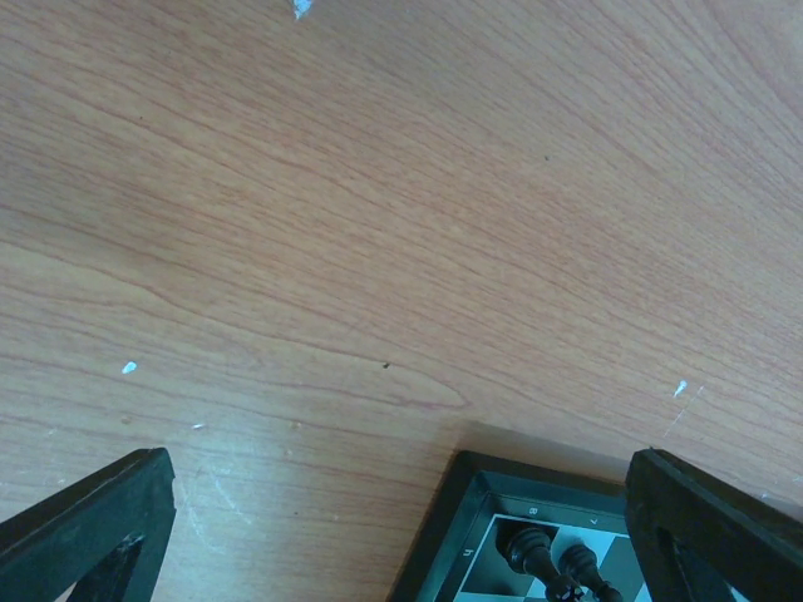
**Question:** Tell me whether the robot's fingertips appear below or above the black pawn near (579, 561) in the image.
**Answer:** Above

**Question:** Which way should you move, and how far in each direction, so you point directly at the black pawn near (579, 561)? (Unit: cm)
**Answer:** right by 6.9, down by 9.7

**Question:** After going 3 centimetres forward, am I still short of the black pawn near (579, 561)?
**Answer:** Yep

